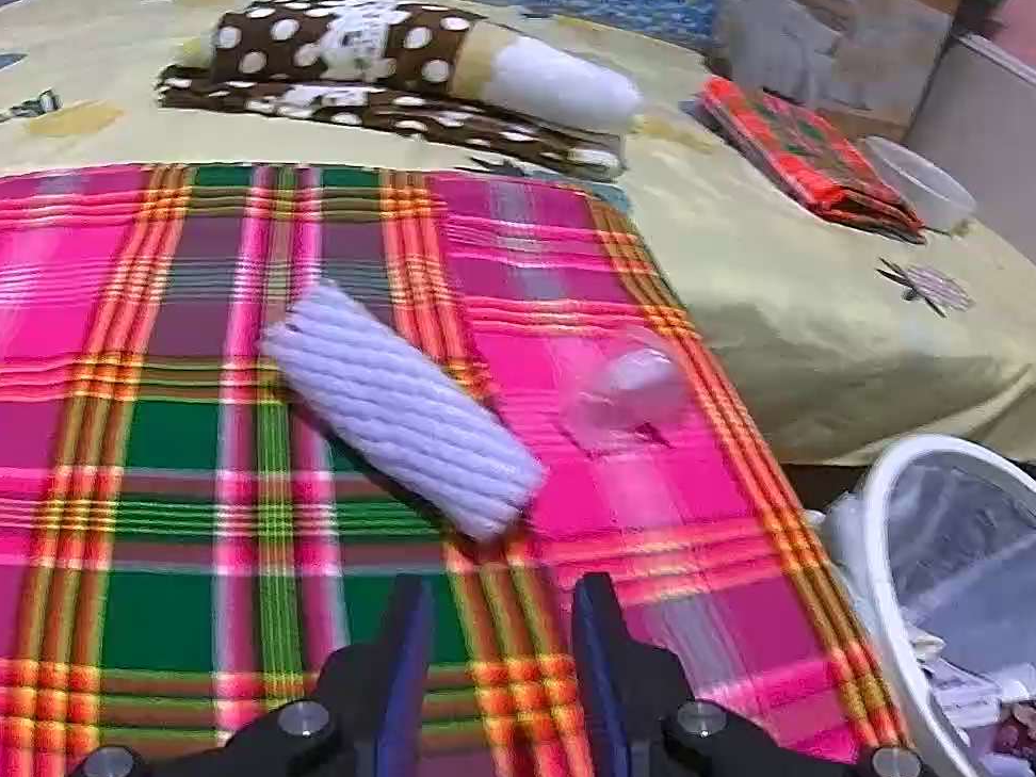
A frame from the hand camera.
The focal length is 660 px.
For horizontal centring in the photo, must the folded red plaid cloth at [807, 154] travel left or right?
left
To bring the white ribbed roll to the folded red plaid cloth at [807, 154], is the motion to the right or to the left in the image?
right
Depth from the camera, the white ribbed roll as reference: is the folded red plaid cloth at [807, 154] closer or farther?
farther
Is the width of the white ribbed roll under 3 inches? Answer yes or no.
Yes.
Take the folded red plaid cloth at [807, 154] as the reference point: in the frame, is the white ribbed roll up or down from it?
down
